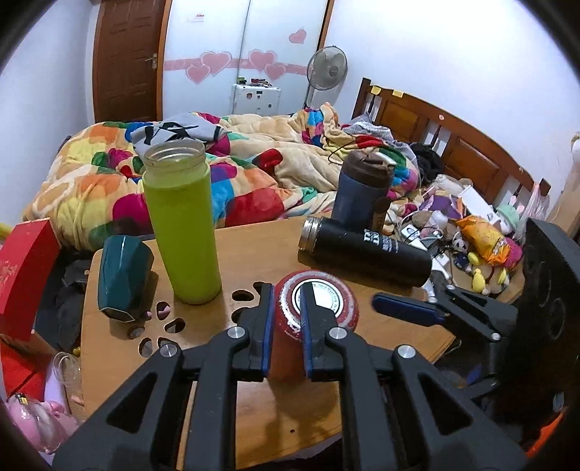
In this image, the depth of the spot at pixel (399, 303) is roughly 146 millimetres.
Measured from the camera, the spot at pixel (265, 393) is 184 millimetres away.
The front-to-back separation from the spot at pixel (161, 190) back to the spot at pixel (350, 211) is 183 millimetres.
For the spot at pixel (377, 106) versus the spot at pixel (219, 112), closer to the camera is the spot at pixel (377, 106).
Relative to the camera, the spot at pixel (393, 86) sits at a depth of 1198 millimetres.
From the spot at pixel (399, 303) to the spot at pixel (219, 112) it is 2212 millimetres.
